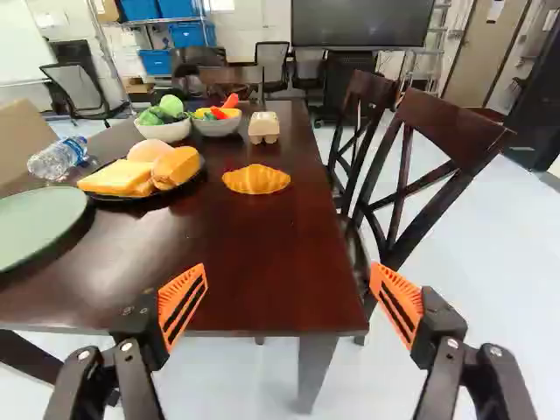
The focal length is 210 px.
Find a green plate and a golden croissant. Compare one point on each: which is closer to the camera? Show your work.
Green plate: at (49, 216), depth ≈ 38.4 cm
Golden croissant: at (255, 178), depth ≈ 42.8 cm
Comparison: 38.4 < 42.8
Answer: green plate
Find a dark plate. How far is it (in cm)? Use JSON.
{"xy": [108, 199], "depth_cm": 40.6}
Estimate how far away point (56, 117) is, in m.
3.625
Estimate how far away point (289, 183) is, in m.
0.467
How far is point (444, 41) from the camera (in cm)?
337.5
